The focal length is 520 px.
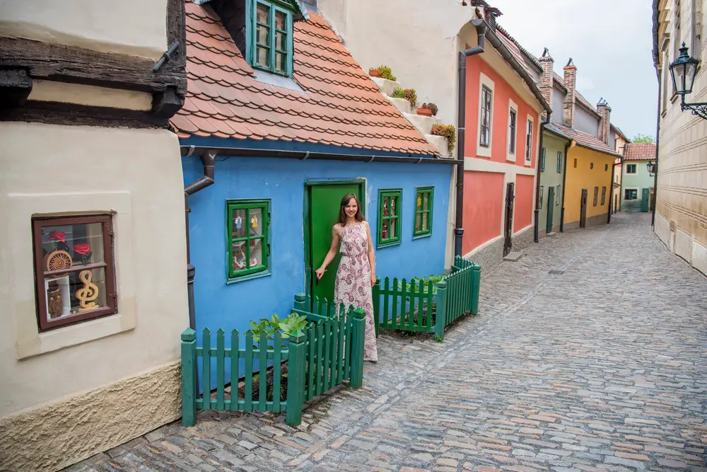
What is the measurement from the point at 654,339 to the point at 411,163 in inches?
179

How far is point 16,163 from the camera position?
3.40 meters

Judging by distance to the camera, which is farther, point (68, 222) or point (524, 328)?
point (524, 328)

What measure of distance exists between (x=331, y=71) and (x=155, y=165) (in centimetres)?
478

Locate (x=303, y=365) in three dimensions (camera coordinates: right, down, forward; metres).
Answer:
(-0.46, 1.19, 4.74)

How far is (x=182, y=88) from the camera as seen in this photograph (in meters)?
4.32

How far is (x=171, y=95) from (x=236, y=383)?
2526 millimetres

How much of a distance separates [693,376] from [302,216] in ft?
16.4

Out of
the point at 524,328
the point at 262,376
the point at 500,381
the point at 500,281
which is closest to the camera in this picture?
the point at 262,376

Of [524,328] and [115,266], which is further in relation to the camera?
[524,328]

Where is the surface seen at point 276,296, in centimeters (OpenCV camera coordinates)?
(-91, 71, 602)

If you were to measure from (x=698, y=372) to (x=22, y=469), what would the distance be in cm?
690

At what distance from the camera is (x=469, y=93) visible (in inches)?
429

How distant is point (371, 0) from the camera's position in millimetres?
10523

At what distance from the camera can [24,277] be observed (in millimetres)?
3473

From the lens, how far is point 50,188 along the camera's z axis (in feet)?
11.8

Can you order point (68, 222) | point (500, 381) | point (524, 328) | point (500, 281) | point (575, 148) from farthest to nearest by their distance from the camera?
point (575, 148) → point (500, 281) → point (524, 328) → point (500, 381) → point (68, 222)

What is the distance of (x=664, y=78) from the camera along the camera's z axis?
61.2ft

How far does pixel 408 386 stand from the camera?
5777 mm

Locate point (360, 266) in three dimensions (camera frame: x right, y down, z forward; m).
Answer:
(0.09, 0.37, 6.31)

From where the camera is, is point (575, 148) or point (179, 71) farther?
point (575, 148)

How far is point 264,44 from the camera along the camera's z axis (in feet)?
22.1

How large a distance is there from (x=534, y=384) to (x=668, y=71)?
15.9 m
